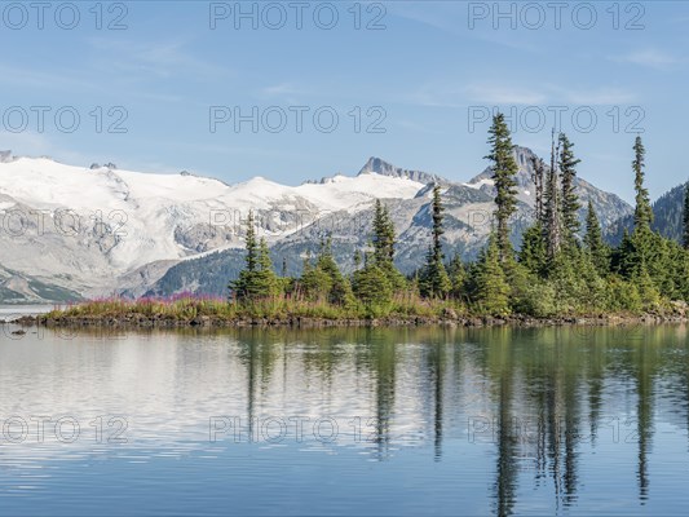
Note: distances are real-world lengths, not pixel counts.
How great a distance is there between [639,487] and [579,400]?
17.6m

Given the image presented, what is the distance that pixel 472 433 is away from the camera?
35725 mm

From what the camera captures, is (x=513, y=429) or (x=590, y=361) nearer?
(x=513, y=429)

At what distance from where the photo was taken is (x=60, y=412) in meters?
41.1

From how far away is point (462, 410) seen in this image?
41477mm

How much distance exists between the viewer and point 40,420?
38970 mm

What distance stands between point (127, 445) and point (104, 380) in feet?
70.3

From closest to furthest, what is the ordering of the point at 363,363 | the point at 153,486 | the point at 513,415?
the point at 153,486
the point at 513,415
the point at 363,363

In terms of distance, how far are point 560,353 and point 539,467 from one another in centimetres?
4257

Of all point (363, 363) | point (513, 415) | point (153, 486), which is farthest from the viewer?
point (363, 363)

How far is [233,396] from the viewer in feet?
153

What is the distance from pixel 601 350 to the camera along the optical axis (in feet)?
244

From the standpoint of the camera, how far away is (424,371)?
57538 millimetres

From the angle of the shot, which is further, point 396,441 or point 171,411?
point 171,411

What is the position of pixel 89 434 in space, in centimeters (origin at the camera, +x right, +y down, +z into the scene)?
(-884, 613, 3577)

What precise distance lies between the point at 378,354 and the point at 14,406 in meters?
31.4

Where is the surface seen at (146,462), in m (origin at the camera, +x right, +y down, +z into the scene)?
(-5.90, 6.08, 30.75)

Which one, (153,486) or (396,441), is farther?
(396,441)

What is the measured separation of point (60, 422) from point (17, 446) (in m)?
5.38

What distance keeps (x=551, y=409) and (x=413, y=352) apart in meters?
31.1

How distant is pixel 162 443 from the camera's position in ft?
111

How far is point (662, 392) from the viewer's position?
4762cm

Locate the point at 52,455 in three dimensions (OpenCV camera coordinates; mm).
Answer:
(-9023, 6089, 31802)
